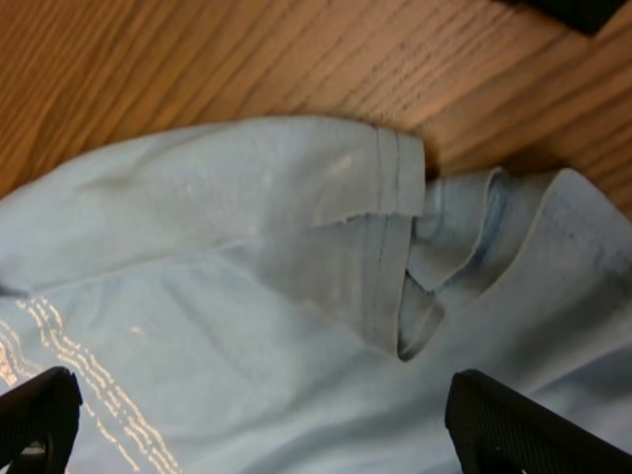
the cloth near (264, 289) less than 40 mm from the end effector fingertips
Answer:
nope
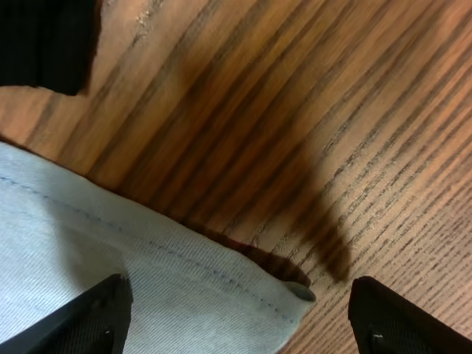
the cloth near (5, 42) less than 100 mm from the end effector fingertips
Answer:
yep
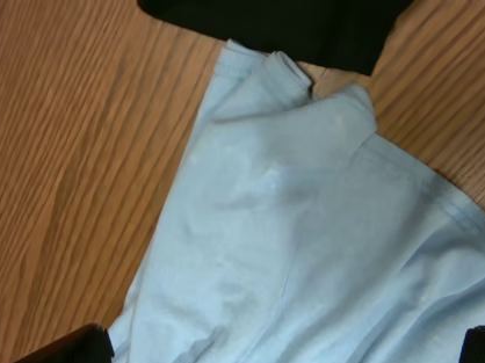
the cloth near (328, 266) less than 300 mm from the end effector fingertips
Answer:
yep
